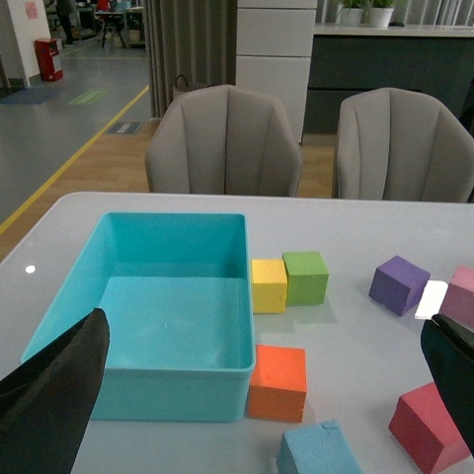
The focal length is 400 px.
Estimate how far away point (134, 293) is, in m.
0.641
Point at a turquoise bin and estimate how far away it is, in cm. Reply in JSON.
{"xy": [166, 276], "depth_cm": 68.0}
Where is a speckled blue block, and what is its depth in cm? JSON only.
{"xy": [316, 448], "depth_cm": 36.5}
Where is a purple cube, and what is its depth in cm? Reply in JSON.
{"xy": [399, 281], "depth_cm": 57.7}
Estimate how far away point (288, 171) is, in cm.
112.7
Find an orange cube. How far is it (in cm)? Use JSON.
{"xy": [278, 377], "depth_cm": 43.2}
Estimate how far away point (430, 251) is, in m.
0.764
